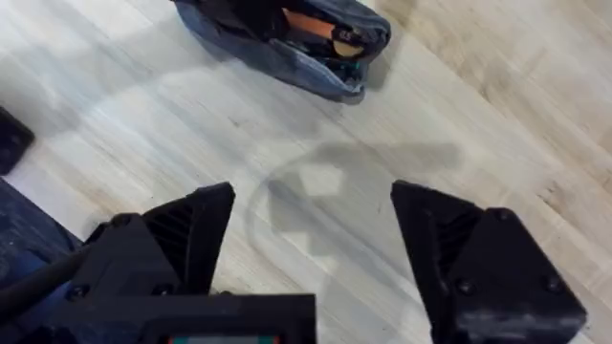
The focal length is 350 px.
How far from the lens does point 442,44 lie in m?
0.405

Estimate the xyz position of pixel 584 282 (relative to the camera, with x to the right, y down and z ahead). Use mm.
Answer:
(336, 141, 427)

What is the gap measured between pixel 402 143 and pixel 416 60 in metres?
0.098

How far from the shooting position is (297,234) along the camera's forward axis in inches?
16.98

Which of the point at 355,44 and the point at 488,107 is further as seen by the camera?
the point at 488,107

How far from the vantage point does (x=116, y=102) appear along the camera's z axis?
0.421 m

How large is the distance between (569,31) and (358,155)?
0.279m

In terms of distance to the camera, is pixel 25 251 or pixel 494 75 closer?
pixel 494 75

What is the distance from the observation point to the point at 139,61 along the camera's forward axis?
41.6cm

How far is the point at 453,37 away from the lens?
0.404 meters

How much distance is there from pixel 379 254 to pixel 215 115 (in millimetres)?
262

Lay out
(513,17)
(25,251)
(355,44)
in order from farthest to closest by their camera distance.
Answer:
(25,251) → (513,17) → (355,44)

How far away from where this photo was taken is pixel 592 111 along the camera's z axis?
40.8 cm

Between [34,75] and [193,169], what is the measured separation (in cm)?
22.1

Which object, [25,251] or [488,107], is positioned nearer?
[488,107]

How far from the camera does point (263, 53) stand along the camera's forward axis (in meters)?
0.358

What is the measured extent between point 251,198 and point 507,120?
31.8 cm

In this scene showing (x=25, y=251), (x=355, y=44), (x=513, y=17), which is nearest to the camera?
(x=355, y=44)

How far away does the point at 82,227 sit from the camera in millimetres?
437

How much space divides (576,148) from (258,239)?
39.5 centimetres

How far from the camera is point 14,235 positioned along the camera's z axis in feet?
4.366

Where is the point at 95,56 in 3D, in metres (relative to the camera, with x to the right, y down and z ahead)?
(-0.257, -0.132, 0.416)

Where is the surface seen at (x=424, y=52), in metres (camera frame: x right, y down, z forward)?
(0.132, -0.134, 0.406)
